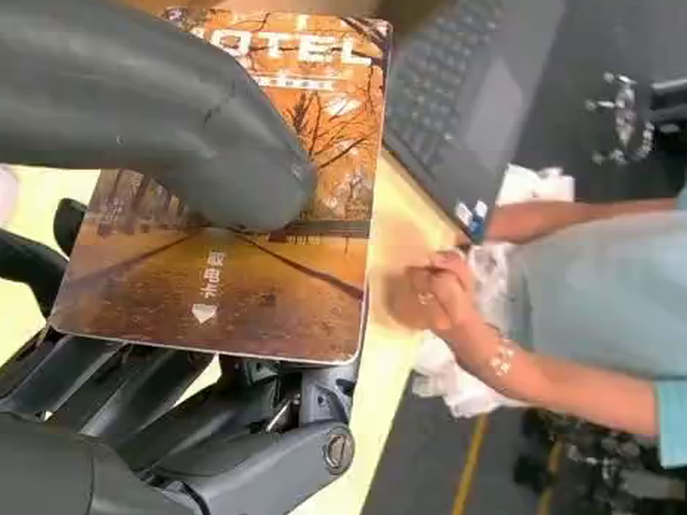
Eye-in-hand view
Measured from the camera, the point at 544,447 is 231cm away.
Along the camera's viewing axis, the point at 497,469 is 211cm out.
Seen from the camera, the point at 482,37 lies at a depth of 70cm.
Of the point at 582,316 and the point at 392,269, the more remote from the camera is the point at 582,316.
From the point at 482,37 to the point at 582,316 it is 43cm.
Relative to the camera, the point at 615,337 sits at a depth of 88cm.
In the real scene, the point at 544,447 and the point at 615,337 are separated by 158cm, point to point.
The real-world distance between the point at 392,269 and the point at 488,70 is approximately 25cm.
